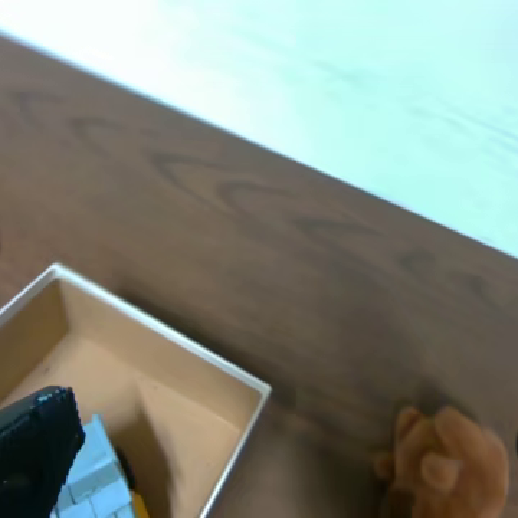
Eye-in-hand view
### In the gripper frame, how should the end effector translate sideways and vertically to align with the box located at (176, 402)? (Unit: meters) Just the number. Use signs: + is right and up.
[-0.102, -0.212]

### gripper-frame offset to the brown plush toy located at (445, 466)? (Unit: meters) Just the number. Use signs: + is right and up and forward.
[0.115, -0.220, 0.184]

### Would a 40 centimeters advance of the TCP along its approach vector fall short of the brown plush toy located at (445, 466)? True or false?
False

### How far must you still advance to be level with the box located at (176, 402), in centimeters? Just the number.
24.4

